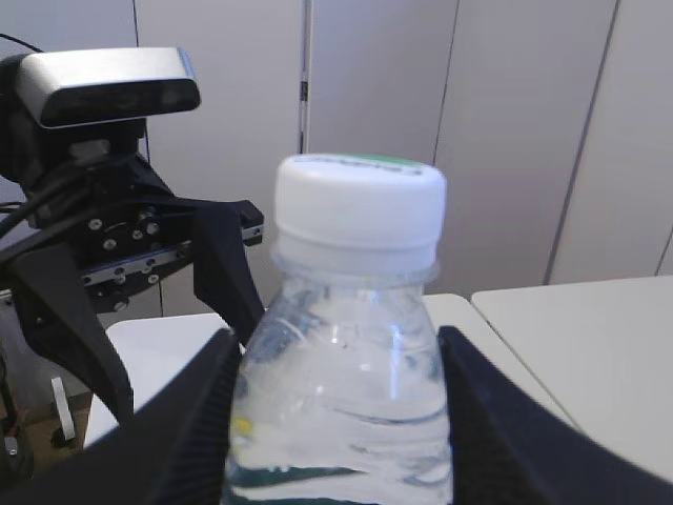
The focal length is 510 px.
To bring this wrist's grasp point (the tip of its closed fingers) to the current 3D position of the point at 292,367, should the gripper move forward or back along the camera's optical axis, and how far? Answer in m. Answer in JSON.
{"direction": "back", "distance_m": 0.025}

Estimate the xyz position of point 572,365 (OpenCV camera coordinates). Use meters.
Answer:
(0.363, 0.206, 0.806)

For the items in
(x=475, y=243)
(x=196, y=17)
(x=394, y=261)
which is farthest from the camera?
(x=475, y=243)

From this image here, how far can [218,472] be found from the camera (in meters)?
0.096

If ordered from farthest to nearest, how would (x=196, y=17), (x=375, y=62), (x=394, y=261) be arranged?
(x=375, y=62) → (x=196, y=17) → (x=394, y=261)

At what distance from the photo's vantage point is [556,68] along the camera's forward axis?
1390 mm

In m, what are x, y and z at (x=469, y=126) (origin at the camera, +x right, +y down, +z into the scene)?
(0.369, -0.297, 1.454)

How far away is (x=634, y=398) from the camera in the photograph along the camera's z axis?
29.50 inches

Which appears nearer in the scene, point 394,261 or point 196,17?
point 394,261

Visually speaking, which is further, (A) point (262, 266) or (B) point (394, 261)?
(A) point (262, 266)

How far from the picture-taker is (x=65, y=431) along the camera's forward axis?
5.113 feet

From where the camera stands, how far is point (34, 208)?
0.272 meters

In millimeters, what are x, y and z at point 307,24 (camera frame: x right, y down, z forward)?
(-74, -498, 1243)

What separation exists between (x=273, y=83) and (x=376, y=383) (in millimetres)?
1252

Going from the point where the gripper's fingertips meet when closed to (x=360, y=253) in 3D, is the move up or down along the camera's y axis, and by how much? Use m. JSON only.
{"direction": "up", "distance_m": 0.022}

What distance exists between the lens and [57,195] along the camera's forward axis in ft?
0.893

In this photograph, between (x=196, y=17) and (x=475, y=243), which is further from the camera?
(x=475, y=243)

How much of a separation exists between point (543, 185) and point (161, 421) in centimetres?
161.8

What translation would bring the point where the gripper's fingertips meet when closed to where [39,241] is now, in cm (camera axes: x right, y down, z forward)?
(-14.4, -2.1, 13.1)

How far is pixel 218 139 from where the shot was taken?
1.291m

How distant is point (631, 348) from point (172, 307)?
118.5cm

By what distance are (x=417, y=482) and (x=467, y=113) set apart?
143.5 centimetres

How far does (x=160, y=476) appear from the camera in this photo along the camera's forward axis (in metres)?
0.066

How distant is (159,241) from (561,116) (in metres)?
1.415

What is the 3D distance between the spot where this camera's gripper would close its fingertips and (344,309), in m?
0.030

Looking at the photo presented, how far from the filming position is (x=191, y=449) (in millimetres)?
80

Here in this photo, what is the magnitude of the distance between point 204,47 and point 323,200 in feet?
4.059
